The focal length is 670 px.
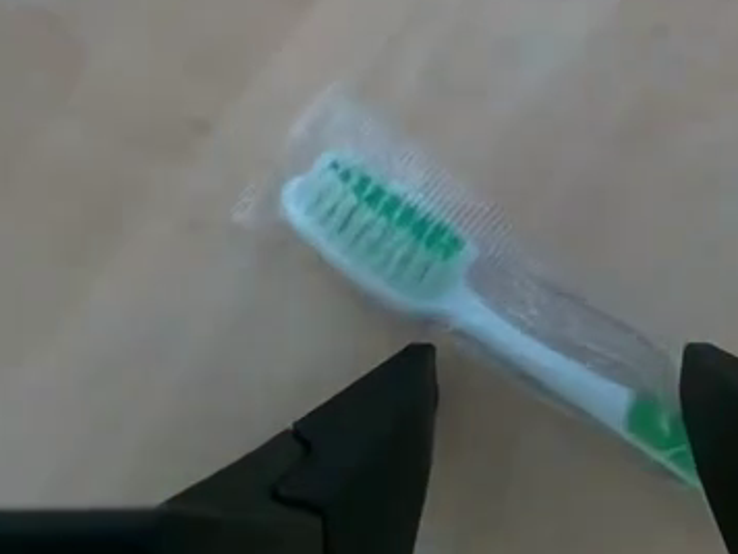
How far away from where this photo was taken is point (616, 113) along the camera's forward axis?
0.371 ft

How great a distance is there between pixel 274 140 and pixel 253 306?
0.028 meters

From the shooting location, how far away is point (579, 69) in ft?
0.376

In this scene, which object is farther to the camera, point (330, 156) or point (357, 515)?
point (330, 156)

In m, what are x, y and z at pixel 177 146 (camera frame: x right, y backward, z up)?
(-0.031, -0.118, 0.022)

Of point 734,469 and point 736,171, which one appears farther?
point 736,171

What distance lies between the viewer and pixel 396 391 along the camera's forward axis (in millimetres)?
88

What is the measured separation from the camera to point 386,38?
11.8 centimetres

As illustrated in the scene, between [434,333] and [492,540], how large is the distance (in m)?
0.034

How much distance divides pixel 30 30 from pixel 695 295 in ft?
0.398

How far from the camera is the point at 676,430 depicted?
104 mm

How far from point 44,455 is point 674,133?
115mm

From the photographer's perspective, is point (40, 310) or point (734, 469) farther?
point (40, 310)

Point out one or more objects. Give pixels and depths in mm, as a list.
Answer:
- wrapped toothbrush [469, 293]: 109 mm

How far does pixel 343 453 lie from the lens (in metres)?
0.071

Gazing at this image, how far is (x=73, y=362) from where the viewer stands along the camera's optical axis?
0.375 feet

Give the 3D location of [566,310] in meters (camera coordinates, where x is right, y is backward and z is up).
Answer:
(0.033, -0.109, -0.006)

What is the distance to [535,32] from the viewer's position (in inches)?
4.57
